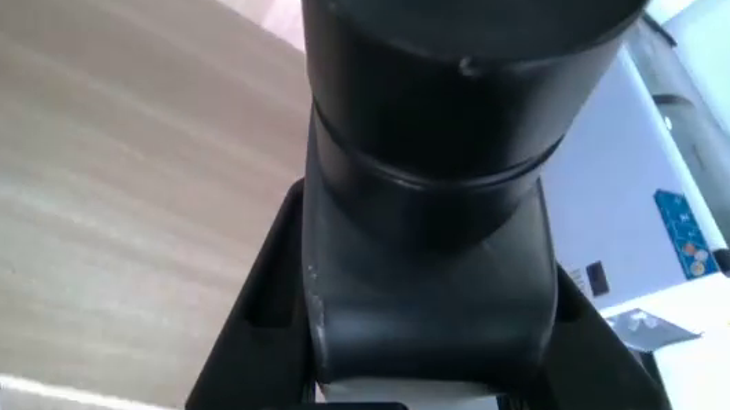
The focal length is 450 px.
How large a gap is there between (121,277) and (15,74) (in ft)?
0.666

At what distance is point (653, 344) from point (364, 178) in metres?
2.569

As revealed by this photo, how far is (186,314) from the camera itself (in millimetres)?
368

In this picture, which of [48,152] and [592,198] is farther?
[592,198]

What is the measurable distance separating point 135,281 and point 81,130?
0.487ft

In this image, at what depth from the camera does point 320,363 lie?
73mm

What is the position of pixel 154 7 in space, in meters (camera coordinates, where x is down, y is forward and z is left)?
(-0.226, 0.506, 0.241)

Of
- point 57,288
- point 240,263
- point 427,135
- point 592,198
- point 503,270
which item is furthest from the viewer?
point 592,198

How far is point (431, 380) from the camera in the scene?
7.6 centimetres

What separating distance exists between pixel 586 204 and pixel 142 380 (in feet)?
6.869

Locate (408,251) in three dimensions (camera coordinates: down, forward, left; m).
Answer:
(0.007, 0.072, -0.007)

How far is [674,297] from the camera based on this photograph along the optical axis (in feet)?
5.730

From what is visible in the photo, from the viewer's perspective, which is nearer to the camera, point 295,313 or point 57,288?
point 295,313

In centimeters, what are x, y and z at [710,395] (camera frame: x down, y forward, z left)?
(83.3, 197.6, -150.1)

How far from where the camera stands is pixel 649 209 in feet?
6.010

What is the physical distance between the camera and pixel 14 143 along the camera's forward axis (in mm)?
351

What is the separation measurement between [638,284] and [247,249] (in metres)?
1.822

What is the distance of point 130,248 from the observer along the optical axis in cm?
36.6

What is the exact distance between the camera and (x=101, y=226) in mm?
361

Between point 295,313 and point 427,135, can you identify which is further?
point 295,313

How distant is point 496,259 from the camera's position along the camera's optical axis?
7.3cm

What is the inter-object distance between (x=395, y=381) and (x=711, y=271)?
1955mm

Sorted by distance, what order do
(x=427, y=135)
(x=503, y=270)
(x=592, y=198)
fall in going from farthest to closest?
(x=592, y=198) > (x=503, y=270) > (x=427, y=135)
